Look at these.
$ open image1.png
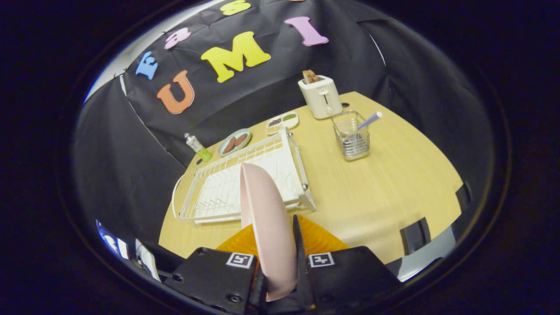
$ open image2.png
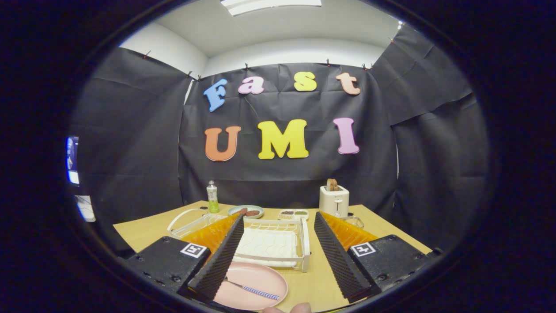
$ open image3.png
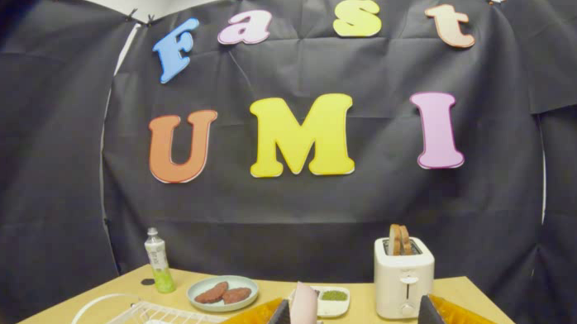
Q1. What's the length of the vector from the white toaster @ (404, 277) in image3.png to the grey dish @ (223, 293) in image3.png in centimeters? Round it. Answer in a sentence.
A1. From the white toaster @ (404, 277) in image3.png to the grey dish @ (223, 293) in image3.png it is 49 cm.

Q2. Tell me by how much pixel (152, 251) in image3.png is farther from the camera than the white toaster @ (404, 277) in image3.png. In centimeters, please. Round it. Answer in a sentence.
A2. The depth of pixel (152, 251) in image3.png minus the depth of the white toaster @ (404, 277) in image3.png comes out to 20 cm.

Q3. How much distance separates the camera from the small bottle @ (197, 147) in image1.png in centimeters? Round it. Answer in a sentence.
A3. From where the picture was taken, the small bottle @ (197, 147) in image1.png is about 64 cm away.

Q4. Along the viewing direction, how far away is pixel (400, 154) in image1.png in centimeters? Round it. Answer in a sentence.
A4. Measured from the camera, pixel (400, 154) in image1.png is 28 cm away.

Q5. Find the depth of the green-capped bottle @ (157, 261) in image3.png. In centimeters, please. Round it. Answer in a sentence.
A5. The camera's distance to the green-capped bottle @ (157, 261) in image3.png comes out to 65 cm.

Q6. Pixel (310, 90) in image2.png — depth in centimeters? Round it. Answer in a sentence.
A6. The scene depth at pixel (310, 90) in image2.png is 107 cm.

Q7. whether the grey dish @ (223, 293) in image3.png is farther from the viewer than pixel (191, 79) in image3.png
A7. No

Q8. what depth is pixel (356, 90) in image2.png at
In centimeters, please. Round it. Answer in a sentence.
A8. From the lens, pixel (356, 90) in image2.png is about 101 cm away.

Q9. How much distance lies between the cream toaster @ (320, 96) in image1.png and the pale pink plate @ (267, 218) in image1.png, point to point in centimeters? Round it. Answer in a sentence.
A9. The actual distance between the cream toaster @ (320, 96) in image1.png and the pale pink plate @ (267, 218) in image1.png is close to 50 cm.

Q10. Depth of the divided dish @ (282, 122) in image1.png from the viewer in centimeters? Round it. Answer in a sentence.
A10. Seen from the camera, the divided dish @ (282, 122) in image1.png lies at a depth of 65 cm.

